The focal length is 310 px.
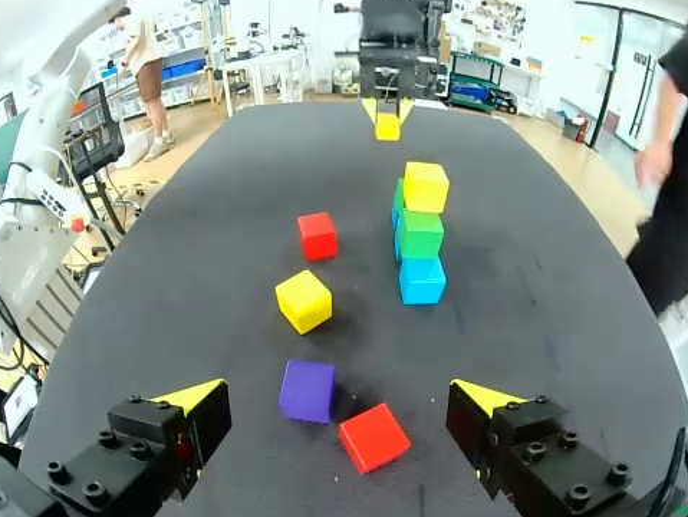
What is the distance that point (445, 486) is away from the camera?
0.467ft

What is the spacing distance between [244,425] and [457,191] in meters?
0.36

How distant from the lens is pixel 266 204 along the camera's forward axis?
1.157 feet

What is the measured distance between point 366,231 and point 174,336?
212mm

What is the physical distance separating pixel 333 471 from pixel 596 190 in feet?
10.70

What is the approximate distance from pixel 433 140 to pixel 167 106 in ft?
15.90

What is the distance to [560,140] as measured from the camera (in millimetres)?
3047

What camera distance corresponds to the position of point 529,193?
39.4 centimetres

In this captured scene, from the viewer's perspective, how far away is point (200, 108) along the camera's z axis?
135.56 inches

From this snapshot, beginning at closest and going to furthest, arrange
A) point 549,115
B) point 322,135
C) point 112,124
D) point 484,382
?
point 484,382 < point 322,135 < point 112,124 < point 549,115

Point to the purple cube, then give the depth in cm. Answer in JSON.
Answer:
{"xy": [308, 391], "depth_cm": 16.4}

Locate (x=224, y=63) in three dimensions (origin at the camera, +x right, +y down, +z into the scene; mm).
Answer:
(-894, -1481, 1816)

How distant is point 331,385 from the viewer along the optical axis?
6.55 inches

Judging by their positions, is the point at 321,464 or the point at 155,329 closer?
the point at 321,464

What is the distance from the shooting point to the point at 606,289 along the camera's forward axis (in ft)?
0.84

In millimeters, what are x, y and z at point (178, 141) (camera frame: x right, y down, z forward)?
(-1659, -1206, 2579)

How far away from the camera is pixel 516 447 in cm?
5.5

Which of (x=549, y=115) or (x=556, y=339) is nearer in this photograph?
(x=556, y=339)
